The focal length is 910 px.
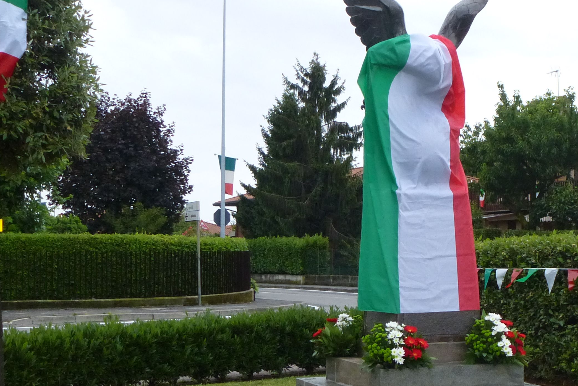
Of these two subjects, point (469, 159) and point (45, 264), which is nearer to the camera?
point (45, 264)

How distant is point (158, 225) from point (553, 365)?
29.6 metres

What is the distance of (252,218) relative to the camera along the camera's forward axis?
56.4m

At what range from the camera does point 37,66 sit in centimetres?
670

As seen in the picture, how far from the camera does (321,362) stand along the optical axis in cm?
1361

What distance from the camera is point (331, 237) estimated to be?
52.0 meters

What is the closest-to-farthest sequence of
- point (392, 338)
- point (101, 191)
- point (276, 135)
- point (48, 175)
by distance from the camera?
point (392, 338)
point (48, 175)
point (101, 191)
point (276, 135)

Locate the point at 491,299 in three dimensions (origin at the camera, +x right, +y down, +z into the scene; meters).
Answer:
(2.75, 1.45, 12.20)

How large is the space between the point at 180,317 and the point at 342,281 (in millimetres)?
24343

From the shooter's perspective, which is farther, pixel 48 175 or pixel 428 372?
pixel 48 175

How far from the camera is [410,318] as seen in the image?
8304 mm

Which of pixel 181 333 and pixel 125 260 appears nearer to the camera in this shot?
pixel 181 333

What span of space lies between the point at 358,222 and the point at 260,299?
20191 millimetres

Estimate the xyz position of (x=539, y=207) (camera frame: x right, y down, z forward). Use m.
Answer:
(10.13, 0.58, 36.12)

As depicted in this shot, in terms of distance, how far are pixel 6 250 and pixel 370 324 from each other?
64.7ft

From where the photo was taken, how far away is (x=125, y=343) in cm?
1193

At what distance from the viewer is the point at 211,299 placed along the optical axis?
2920cm

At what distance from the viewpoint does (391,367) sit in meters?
7.88

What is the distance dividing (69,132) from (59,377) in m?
5.37

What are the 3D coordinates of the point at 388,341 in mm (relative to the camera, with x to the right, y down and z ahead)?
(872, 1302, 7909)

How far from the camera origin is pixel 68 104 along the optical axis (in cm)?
677

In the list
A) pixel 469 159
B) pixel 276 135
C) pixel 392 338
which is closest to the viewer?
pixel 392 338

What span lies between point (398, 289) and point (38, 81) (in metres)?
3.59
